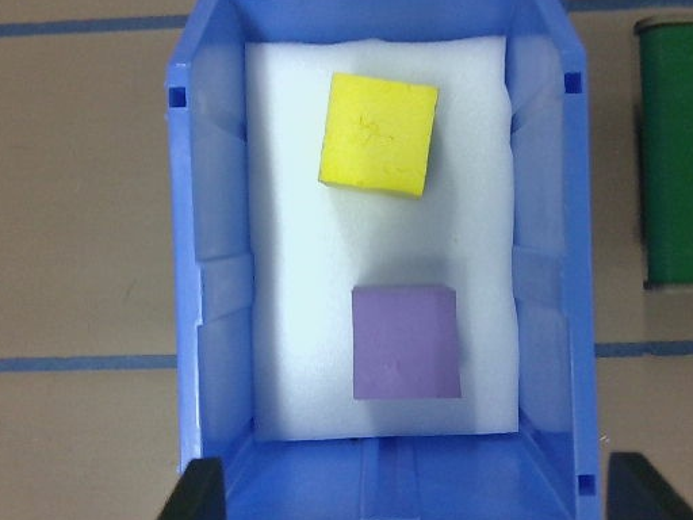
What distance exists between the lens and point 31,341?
0.45 meters

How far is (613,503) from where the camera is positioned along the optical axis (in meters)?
0.14

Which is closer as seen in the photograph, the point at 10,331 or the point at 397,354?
the point at 397,354

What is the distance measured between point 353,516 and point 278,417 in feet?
0.35

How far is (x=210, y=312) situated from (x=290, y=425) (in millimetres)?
122

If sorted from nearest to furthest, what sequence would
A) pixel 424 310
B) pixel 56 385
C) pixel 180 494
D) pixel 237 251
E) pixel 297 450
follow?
pixel 180 494, pixel 424 310, pixel 237 251, pixel 297 450, pixel 56 385

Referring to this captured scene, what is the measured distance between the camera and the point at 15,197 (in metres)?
0.45

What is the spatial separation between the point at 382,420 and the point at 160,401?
0.526ft

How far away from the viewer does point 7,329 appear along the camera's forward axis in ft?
1.49

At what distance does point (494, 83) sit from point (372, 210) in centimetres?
11.2

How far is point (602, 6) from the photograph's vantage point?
0.42 meters

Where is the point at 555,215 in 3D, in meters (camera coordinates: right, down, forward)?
(0.104, -0.022, 0.308)

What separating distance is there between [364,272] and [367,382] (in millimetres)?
82

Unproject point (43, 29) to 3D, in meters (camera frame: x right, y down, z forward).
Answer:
(-0.215, -0.164, 0.447)

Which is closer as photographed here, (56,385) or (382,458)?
(382,458)

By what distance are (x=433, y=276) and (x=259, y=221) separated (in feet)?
0.39

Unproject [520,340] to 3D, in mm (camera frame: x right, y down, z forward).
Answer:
(110, 51, 393)

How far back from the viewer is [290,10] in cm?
38.3

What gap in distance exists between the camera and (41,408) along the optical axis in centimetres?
45.4

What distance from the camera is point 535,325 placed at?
0.35 meters

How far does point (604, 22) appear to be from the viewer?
1.378ft

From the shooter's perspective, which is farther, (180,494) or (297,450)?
(297,450)

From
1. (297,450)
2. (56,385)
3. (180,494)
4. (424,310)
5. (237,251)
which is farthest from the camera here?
(56,385)
